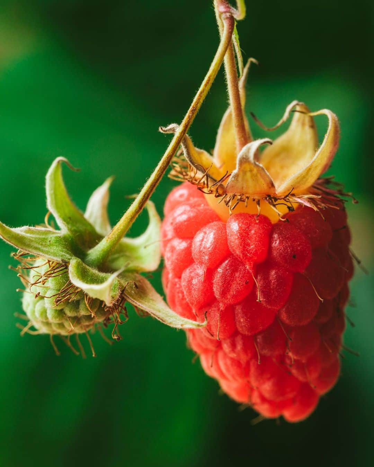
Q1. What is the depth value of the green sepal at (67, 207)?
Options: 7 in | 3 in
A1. 3 in

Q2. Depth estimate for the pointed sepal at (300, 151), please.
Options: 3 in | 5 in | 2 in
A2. 3 in

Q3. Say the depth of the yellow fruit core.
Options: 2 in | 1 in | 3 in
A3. 3 in

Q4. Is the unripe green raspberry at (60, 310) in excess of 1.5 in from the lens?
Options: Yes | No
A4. Yes

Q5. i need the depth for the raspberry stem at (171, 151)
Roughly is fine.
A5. 3 in

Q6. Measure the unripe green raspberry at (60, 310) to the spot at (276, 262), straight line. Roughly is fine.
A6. 1 in

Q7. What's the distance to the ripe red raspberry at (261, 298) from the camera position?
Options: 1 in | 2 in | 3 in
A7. 3 in

